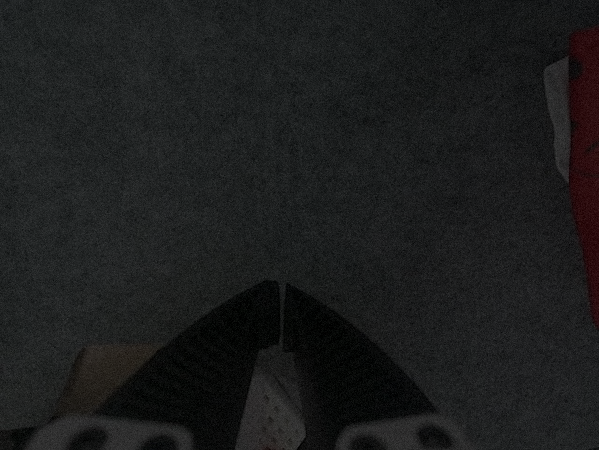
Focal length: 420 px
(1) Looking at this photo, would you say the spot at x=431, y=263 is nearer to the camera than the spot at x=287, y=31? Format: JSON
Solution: {"answer": false}
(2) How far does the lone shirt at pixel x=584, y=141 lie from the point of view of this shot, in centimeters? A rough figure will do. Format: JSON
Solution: {"answer_cm": 18}
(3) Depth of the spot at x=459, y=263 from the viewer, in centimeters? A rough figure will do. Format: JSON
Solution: {"answer_cm": 23}
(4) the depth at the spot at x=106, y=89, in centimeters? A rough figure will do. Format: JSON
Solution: {"answer_cm": 20}
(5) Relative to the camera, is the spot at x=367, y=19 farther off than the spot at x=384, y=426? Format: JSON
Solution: {"answer": true}
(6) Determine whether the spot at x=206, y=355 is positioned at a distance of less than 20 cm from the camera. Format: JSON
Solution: {"answer": true}
